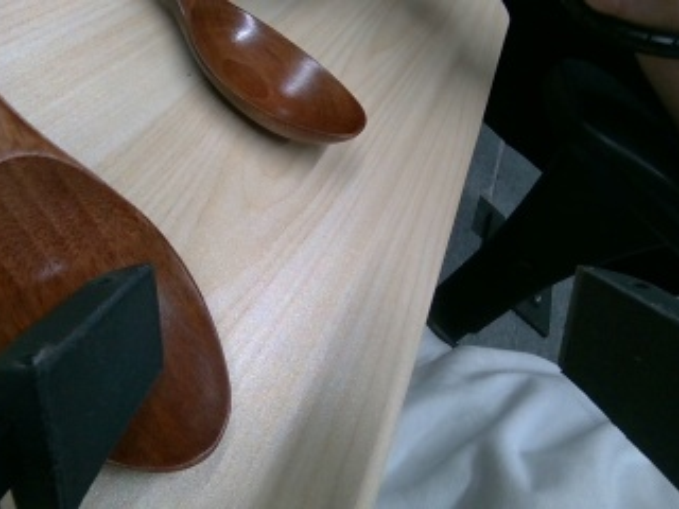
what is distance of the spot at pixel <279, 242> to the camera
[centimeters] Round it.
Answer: approx. 14 cm
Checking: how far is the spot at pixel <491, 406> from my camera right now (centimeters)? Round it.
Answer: approx. 23 cm
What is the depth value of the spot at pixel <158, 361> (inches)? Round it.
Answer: approx. 3 in
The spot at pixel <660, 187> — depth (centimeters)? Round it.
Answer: approx. 28 cm
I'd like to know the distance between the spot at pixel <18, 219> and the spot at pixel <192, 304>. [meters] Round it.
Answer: approx. 0.04 m
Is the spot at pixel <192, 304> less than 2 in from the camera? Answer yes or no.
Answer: no
